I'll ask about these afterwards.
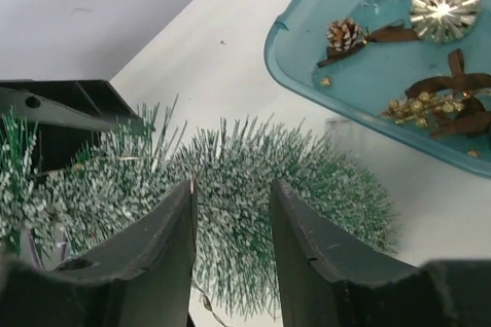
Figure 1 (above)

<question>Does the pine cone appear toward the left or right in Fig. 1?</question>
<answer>right</answer>
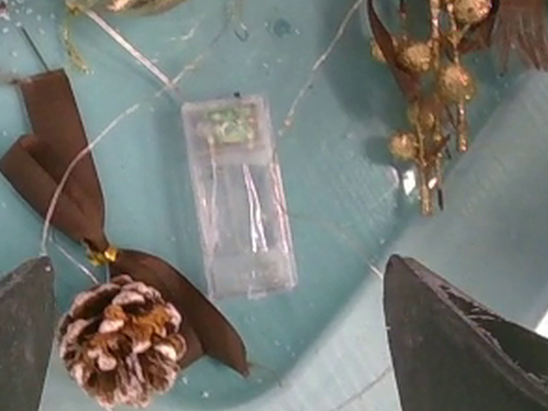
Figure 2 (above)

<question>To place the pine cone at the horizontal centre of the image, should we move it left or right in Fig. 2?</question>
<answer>right</answer>
